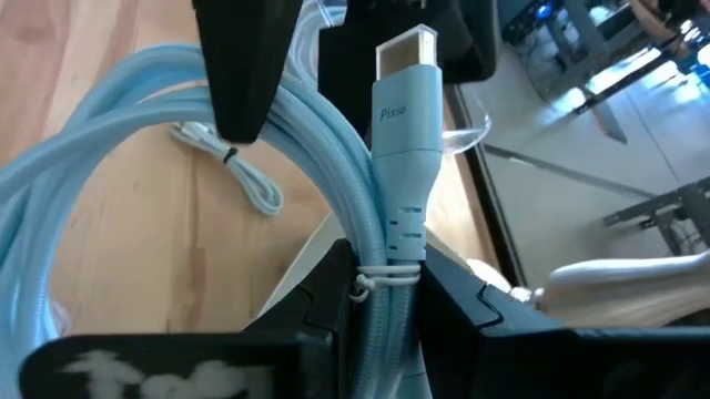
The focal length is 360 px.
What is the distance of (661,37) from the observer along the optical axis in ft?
8.424

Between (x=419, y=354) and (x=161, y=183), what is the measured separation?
0.834 feet

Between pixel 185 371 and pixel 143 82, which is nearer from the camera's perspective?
pixel 185 371

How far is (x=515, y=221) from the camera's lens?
6.790 ft

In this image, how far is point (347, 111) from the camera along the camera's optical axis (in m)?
0.134

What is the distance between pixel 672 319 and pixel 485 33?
0.727 feet

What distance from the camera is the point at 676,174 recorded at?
3.703 meters

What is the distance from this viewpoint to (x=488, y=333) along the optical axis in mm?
58

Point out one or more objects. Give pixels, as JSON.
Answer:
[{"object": "light-blue cable", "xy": [377, 166]}]

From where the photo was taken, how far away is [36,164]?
9.8 cm

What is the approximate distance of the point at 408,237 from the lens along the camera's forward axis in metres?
0.088

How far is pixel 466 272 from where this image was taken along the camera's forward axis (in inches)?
3.20

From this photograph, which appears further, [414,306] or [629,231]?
[629,231]

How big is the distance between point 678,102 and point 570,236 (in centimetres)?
386.6

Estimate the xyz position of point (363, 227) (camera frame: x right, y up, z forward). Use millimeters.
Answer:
(2, -7, 89)

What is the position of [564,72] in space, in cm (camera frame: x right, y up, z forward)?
(177.1, 105.7, 303.0)

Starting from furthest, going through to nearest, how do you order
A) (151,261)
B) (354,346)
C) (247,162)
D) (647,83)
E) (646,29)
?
(647,83) → (646,29) → (247,162) → (151,261) → (354,346)

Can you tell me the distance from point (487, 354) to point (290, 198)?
284 millimetres
